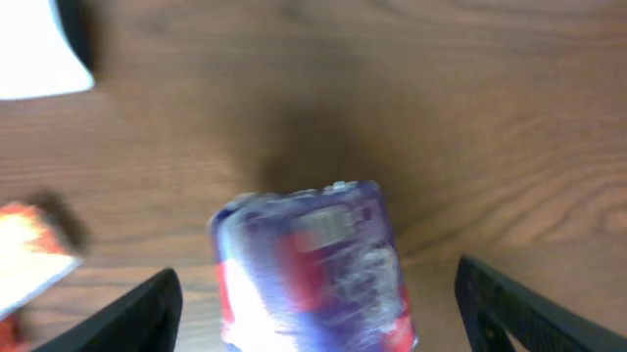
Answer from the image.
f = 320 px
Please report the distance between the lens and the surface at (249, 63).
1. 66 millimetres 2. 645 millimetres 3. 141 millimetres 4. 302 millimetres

4. 302 millimetres

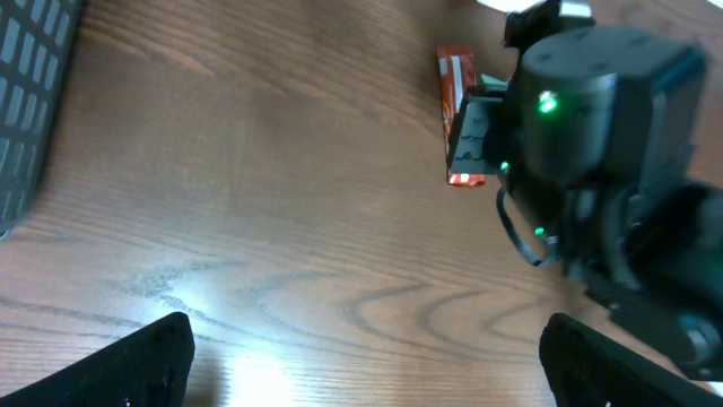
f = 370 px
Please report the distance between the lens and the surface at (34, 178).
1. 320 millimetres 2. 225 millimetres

1. 320 millimetres

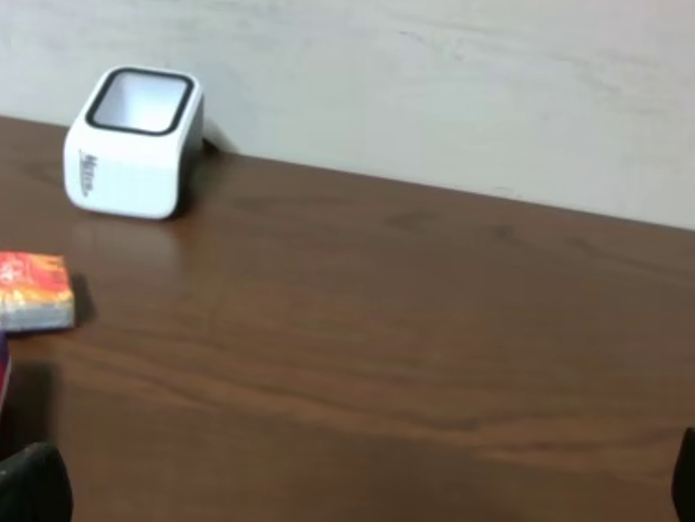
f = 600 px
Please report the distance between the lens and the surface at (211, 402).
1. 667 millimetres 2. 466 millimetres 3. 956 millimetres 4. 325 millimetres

4. 325 millimetres

